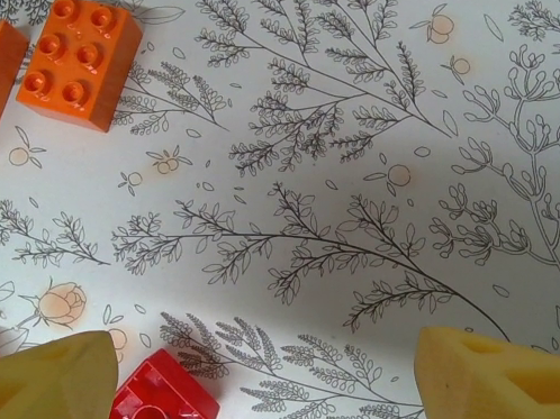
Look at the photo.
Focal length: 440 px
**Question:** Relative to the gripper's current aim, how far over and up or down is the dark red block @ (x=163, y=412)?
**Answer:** Left 34 millimeters / down 60 millimeters.

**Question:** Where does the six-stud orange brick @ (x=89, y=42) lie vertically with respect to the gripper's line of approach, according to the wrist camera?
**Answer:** Up 49 millimeters.

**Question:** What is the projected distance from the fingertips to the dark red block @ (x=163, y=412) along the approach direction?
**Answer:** 31 millimeters.

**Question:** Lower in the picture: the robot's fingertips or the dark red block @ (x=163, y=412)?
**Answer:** The dark red block @ (x=163, y=412).

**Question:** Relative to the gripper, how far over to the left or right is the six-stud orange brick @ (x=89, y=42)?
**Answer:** Left 68 millimeters.

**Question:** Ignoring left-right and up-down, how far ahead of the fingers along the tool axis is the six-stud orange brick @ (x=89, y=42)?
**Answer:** 112 millimeters.

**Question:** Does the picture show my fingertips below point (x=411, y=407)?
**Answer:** No.

